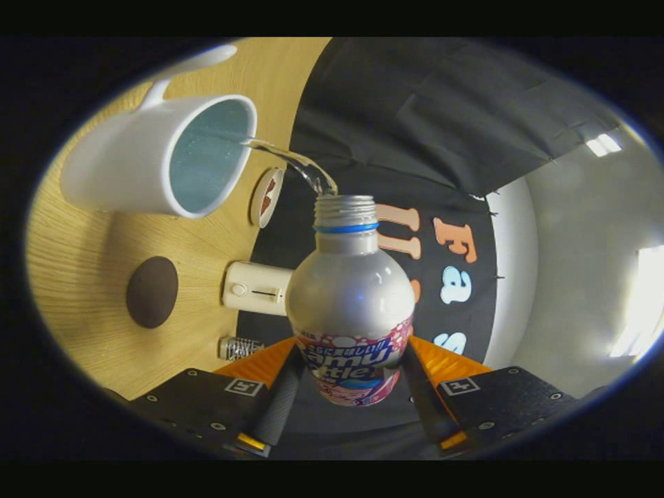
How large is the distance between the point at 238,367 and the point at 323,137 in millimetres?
998

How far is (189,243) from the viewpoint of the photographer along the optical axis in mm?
274

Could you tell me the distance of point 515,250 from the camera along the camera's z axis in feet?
4.689

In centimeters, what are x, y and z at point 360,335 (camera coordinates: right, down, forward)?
(1.2, 4.3, 9.1)

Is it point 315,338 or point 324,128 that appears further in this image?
point 324,128

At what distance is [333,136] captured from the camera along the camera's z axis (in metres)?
0.866

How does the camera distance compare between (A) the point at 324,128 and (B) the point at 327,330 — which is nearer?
(B) the point at 327,330

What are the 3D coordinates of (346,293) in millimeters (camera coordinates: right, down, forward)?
(6, 21, 91)

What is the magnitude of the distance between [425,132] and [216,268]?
3.096 feet

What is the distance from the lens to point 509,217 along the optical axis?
1.445m

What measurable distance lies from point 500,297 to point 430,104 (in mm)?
1583

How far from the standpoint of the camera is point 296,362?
0.398ft

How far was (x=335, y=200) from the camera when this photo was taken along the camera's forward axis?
96mm

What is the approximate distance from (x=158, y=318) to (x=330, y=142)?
965 millimetres

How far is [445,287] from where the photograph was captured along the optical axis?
0.940 m

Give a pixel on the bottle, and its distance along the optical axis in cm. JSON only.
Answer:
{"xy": [349, 304], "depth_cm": 9.0}

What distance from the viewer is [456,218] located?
1.061 metres

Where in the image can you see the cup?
(161, 155)
